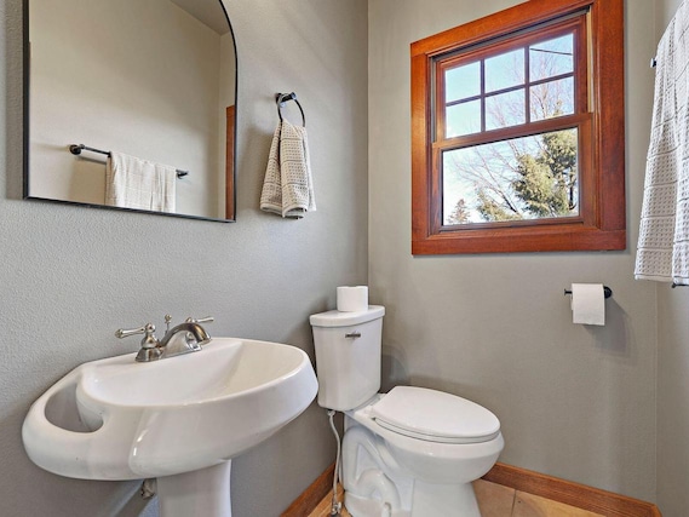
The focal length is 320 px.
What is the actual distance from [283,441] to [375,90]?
1831 mm

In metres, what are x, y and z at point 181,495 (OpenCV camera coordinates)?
(-0.36, 0.52, 0.72)

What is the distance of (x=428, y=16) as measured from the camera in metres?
1.70

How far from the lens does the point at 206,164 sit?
1.04 m

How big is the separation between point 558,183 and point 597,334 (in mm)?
683

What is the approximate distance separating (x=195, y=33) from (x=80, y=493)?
1.26 meters

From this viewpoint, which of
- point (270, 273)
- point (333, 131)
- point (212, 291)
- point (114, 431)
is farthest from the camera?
point (333, 131)

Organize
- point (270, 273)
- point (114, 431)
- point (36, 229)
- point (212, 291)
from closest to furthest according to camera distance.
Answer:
point (114, 431) → point (36, 229) → point (212, 291) → point (270, 273)

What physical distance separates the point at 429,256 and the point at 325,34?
46.9 inches

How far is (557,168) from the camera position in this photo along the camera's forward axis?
4.78 ft

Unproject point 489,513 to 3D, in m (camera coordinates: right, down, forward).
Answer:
(0.61, 1.07, 1.34)

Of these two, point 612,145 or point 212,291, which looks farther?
point 612,145

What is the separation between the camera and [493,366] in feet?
4.98

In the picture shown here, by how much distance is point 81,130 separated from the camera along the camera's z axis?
2.56 feet

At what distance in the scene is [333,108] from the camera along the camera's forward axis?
1600 millimetres

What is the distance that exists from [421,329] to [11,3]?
173 centimetres

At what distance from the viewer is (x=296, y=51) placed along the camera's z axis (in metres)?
1.38

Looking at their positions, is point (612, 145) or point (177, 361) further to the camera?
point (612, 145)

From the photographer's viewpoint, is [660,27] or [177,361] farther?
[660,27]

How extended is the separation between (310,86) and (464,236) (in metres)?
1.01

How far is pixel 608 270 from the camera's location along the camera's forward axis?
131 centimetres

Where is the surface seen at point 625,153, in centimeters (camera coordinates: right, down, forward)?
(114, -43, 127)

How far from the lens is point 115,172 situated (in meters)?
0.83
